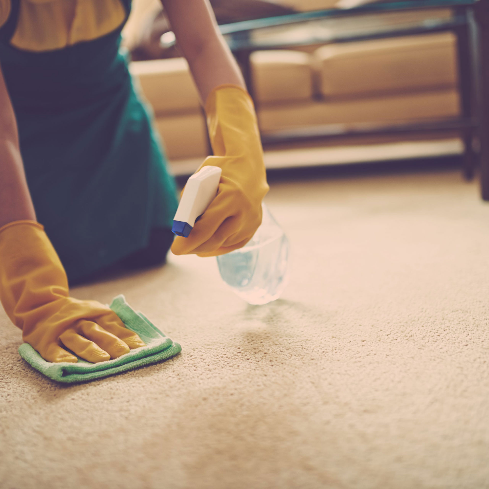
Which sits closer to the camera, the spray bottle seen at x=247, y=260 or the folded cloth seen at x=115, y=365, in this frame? folded cloth
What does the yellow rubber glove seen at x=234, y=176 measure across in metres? 0.096
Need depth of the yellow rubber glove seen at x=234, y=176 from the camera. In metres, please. 1.049
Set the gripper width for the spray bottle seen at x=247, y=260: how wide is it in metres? 0.113
